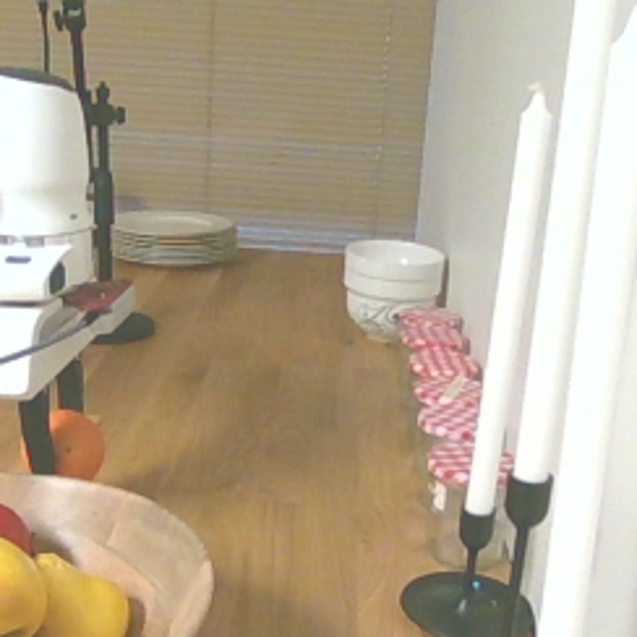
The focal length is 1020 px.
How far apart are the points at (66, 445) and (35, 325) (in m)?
0.20
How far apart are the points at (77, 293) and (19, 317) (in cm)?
8.6
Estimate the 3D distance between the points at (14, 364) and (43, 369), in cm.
3.9
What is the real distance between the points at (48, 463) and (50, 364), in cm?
9.5
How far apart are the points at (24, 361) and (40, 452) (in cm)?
11.8
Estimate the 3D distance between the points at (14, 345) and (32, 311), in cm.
3.1
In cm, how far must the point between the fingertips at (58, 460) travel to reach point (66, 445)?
3.1
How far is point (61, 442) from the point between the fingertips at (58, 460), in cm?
3.3
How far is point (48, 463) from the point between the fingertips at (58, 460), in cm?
4.5
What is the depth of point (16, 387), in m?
0.82
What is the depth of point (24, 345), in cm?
81.0
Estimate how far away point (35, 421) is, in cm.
88.4
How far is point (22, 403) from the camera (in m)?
0.88
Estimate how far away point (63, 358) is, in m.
0.90
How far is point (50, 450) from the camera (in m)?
0.90
